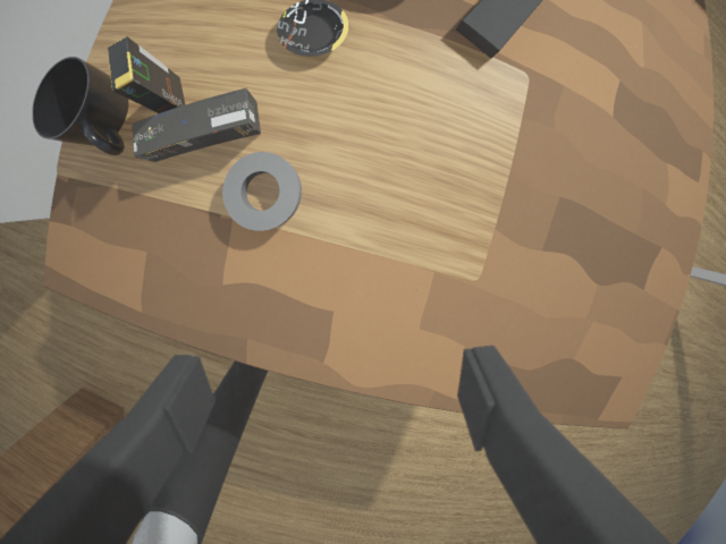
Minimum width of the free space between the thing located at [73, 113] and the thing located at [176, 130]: 1.6 centimetres
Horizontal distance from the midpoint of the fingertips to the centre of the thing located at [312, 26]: 20.4 centimetres
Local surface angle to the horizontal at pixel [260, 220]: 0 deg
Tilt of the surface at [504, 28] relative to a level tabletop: 0 deg
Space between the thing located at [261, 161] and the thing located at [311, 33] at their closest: 8.9 centimetres
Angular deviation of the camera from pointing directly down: 11 deg
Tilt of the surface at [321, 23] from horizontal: 1 deg
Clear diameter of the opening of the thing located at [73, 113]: 7.1 centimetres
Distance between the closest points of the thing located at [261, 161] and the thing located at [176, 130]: 1.9 centimetres
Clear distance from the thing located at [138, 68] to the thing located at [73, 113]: 3.9 centimetres
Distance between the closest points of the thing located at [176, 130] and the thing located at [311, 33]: 5.1 centimetres
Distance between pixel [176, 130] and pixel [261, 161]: 7.5 centimetres
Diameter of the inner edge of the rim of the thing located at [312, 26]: 5.3 centimetres
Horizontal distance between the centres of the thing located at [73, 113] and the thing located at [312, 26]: 22.1 centimetres
